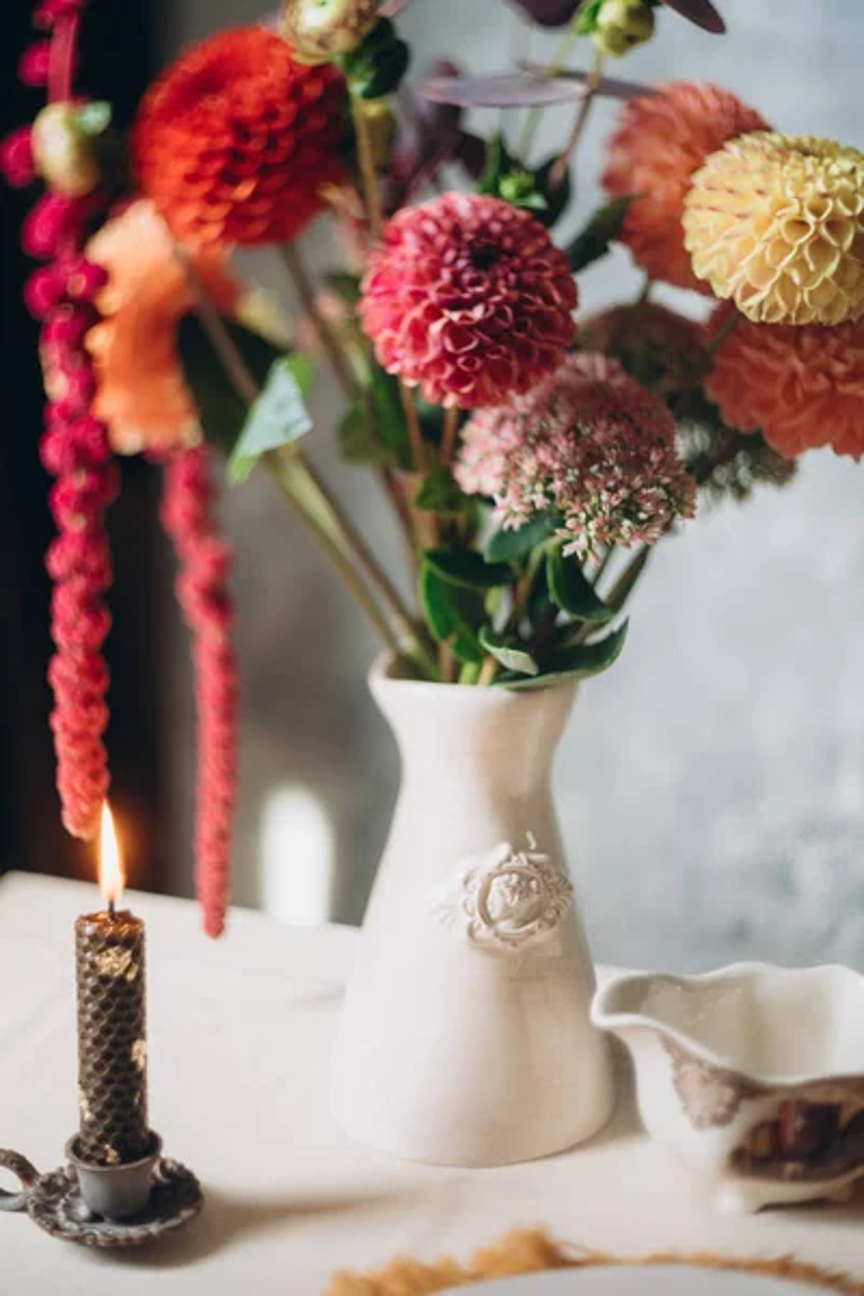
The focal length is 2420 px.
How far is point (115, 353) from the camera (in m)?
0.961
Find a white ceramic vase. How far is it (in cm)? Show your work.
Pixel: (474, 945)
Edges: (469, 1165), (474, 690)
Apparent size = √((474 - 469)² + (1165 - 690)²) = 475 px
Real size ≈ 18.6 cm
Distance from the camera = focal length × real size / apparent size = 2420 × 18.6 / 475 = 94.8 cm
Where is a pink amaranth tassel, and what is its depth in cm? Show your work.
Pixel: (76, 569)
Edges: (68, 301), (85, 837)
Apparent size = √((85 - 68)² + (837 - 301)²) = 536 px
Real size ≈ 20.9 cm
Distance from the camera = focal length × real size / apparent size = 2420 × 20.9 / 536 = 94.4 cm
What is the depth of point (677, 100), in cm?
91.1
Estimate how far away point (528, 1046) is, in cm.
94.8
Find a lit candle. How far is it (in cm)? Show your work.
Pixel: (111, 1022)
Edges: (106, 806), (115, 1165)
Apparent size = √((115 - 106)² + (1165 - 806)²) = 359 px
Real size ≈ 13.0 cm
Distance from the camera = focal length × real size / apparent size = 2420 × 13.0 / 359 = 87.6 cm
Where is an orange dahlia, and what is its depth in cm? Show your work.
Pixel: (147, 331)
Edges: (145, 448), (150, 204)
Apparent size = √((150 - 145)² + (448 - 204)²) = 244 px
Real size ≈ 9.8 cm
Distance from the camera = focal length × real size / apparent size = 2420 × 9.8 / 244 = 97.2 cm
